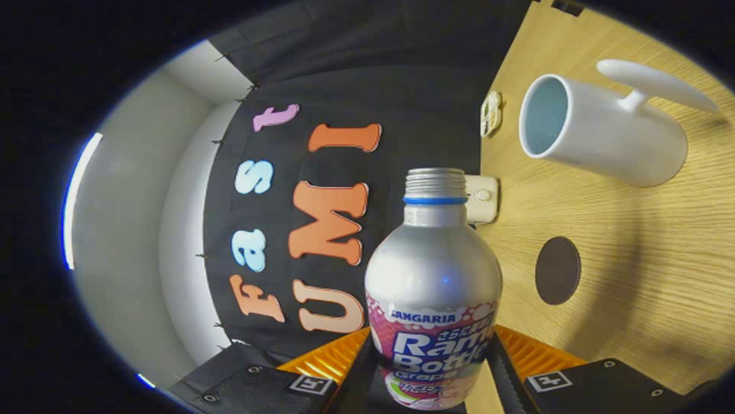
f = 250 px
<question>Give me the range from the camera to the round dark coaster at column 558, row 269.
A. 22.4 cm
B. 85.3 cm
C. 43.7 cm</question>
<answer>A.</answer>
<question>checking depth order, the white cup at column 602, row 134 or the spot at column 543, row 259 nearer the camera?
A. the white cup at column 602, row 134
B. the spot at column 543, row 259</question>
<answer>A.</answer>
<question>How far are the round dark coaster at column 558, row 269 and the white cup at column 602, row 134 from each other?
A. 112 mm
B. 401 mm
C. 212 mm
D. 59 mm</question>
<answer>C.</answer>
